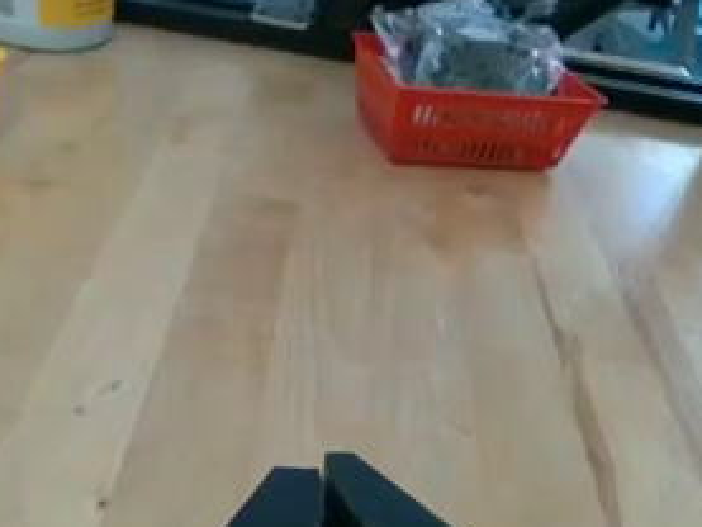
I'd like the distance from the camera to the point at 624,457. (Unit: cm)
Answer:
Roughly 36 centimeters from the viewpoint.
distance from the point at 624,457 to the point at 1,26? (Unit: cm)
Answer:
I get 54 centimeters.
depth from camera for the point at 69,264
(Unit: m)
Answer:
That's 0.40 meters.
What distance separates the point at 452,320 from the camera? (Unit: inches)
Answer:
The point at 452,320 sits about 17 inches away.
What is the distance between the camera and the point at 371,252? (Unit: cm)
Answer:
That's 47 centimeters.
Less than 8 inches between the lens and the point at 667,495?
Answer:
no
